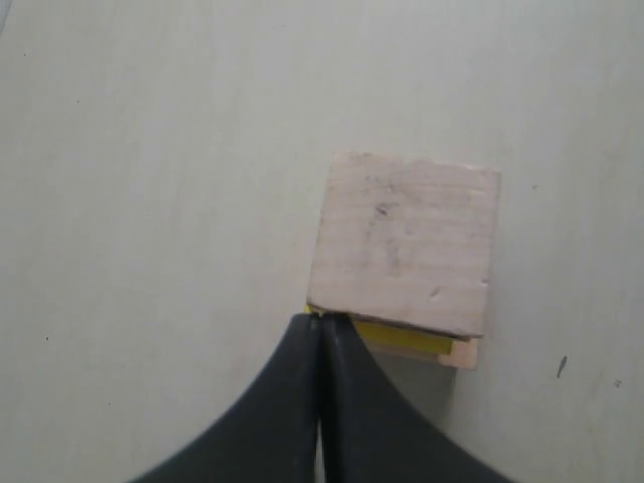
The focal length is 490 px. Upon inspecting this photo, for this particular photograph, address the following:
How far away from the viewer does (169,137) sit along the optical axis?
1.307 ft

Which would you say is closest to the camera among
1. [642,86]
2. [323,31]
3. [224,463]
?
[224,463]

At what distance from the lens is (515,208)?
339mm

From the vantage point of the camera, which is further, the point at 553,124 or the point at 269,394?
the point at 553,124

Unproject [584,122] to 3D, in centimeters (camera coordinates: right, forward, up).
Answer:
(18.2, 34.5, 6.7)

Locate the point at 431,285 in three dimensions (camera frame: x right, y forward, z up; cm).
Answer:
(2.5, 11.3, -1.5)

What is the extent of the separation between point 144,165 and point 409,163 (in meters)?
0.322

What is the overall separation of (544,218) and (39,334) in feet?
1.233

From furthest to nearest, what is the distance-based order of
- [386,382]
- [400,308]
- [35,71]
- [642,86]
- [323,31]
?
1. [35,71]
2. [323,31]
3. [642,86]
4. [400,308]
5. [386,382]

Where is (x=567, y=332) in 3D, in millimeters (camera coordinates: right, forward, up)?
(156, 316, -72)

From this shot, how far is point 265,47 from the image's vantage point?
1.317 ft

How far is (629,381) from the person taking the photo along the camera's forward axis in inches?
11.98

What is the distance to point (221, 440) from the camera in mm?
68

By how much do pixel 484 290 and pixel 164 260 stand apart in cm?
30.6

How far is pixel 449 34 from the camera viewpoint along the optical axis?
377mm

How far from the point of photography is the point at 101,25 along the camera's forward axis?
0.435 metres

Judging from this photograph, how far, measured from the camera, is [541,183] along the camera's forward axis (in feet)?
1.115

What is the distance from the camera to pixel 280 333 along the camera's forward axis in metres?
0.347

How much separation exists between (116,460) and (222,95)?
279 millimetres

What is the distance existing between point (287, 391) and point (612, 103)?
13.82 inches

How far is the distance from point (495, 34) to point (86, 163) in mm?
335

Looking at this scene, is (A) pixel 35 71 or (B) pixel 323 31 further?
(A) pixel 35 71

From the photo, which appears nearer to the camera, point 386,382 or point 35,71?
point 386,382
